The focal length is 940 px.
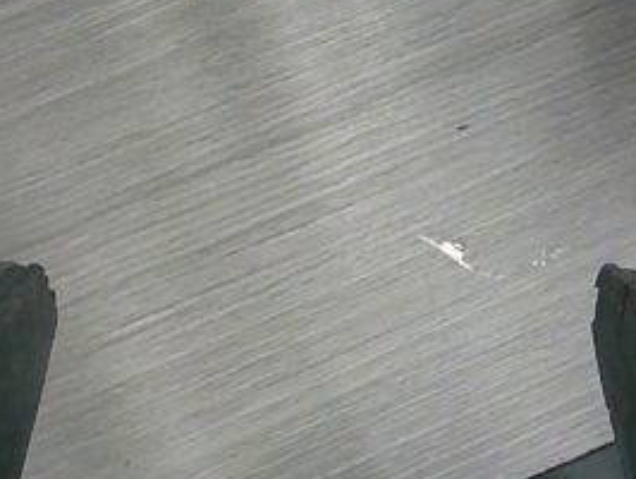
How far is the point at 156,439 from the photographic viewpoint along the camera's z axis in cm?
34.4

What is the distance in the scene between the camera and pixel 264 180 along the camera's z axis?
12.66 inches

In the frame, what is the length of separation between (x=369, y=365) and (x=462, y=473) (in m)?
0.060

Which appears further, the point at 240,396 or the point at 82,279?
the point at 240,396

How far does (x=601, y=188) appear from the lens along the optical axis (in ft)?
1.113

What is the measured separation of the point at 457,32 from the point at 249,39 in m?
0.071

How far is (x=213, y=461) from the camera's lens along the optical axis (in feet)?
1.146

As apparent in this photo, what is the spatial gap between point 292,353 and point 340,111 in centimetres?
8.9

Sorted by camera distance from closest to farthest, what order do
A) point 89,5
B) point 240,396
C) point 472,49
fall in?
point 89,5
point 472,49
point 240,396

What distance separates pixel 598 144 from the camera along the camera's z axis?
0.334 meters

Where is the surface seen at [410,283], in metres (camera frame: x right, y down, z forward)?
(0.033, 0.015, 0.340)

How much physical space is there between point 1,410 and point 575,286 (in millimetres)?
260

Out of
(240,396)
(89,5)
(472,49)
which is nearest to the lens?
(89,5)

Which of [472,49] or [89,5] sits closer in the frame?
[89,5]

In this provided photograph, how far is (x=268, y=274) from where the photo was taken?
1.087 feet

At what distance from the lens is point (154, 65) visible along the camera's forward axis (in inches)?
12.03

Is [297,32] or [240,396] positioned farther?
[240,396]

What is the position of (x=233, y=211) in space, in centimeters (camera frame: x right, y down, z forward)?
(-2.9, -1.0, 32.3)

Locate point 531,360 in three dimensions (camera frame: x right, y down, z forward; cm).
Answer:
(8.1, 4.5, 35.6)

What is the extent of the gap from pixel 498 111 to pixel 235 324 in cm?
11.9

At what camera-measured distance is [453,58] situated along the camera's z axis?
1.044ft

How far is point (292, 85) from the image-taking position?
1.028 feet

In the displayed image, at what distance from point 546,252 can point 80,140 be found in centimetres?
17.0
